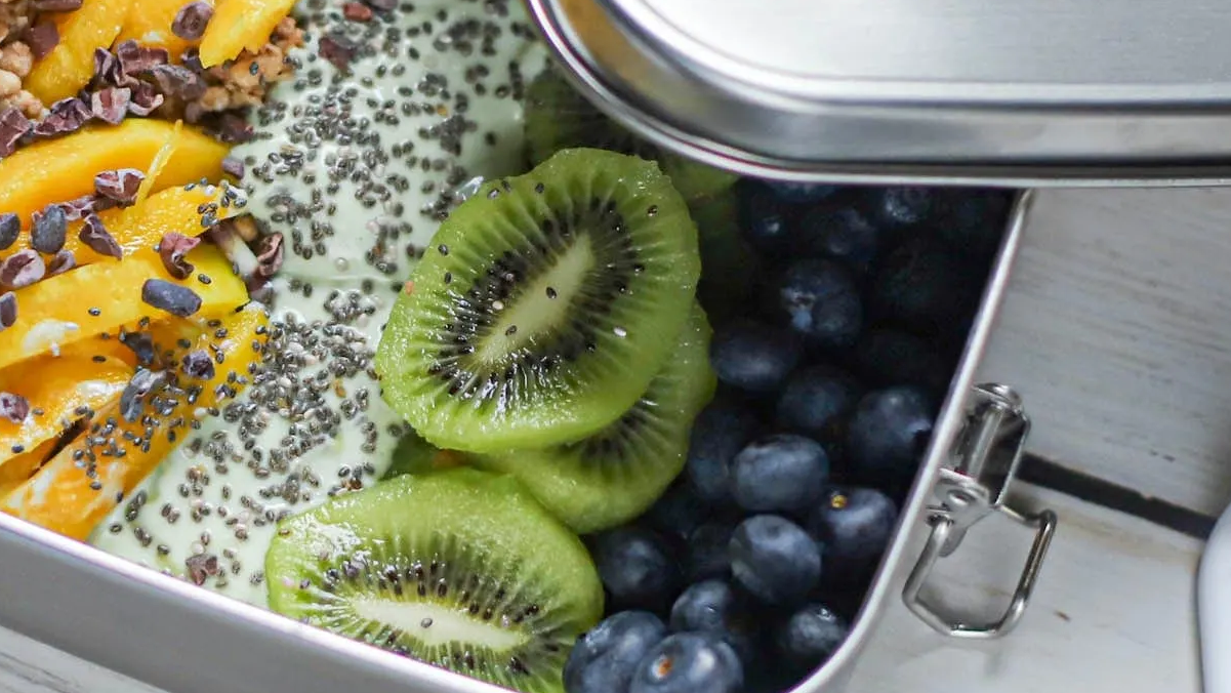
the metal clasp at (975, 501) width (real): 1.7cm
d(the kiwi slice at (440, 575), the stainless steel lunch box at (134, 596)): 5.1cm
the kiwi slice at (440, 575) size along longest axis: 4.7cm
